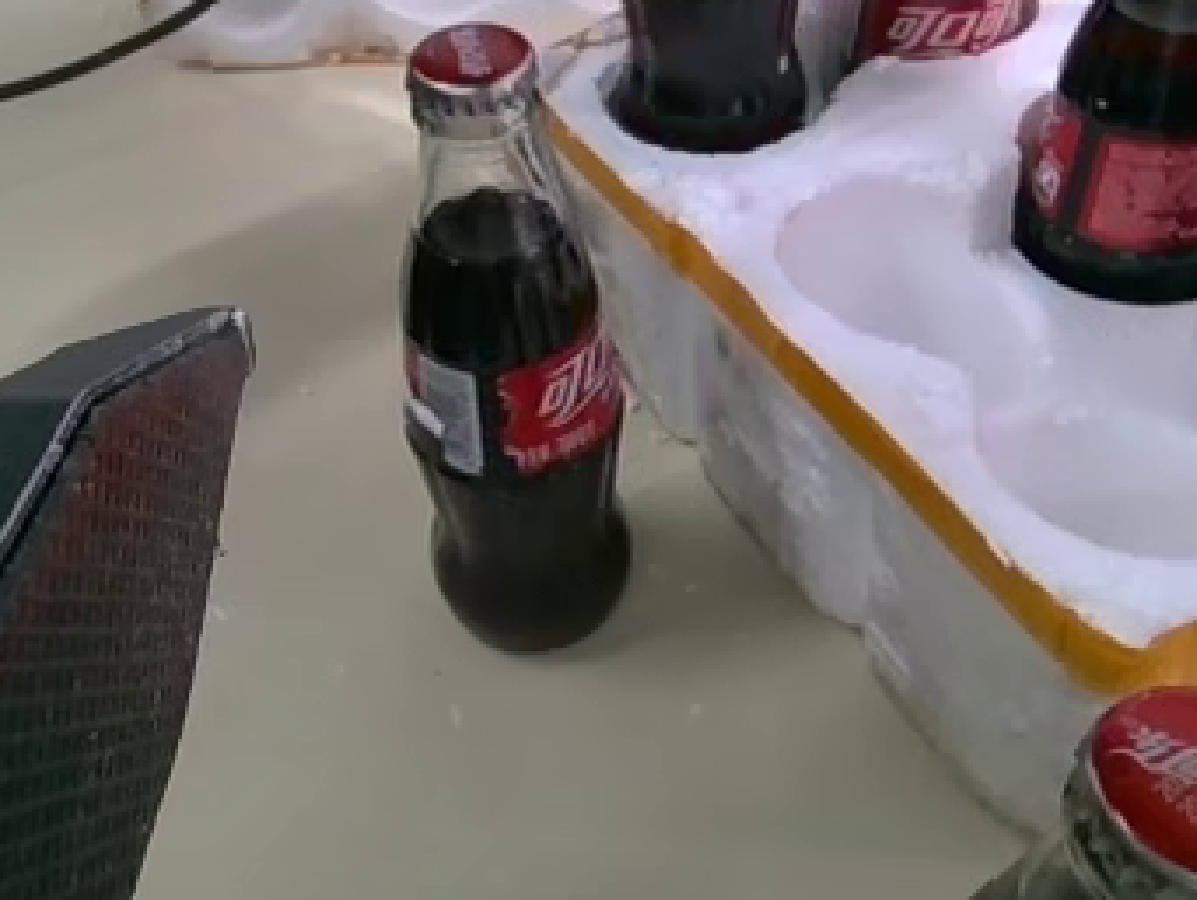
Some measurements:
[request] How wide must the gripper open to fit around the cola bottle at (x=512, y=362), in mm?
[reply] about 47 mm
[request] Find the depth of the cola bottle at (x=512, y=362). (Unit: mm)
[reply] about 313 mm
